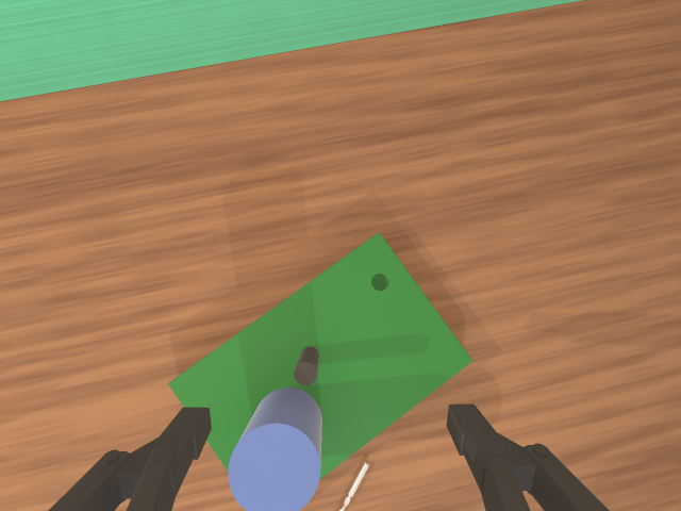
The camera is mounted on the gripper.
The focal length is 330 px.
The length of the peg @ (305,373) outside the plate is 44 mm.
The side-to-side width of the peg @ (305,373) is 13 mm.
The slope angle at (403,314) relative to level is 0 degrees.
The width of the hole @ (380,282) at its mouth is 12 mm.
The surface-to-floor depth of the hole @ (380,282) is 6 mm.
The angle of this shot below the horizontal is 85 degrees.
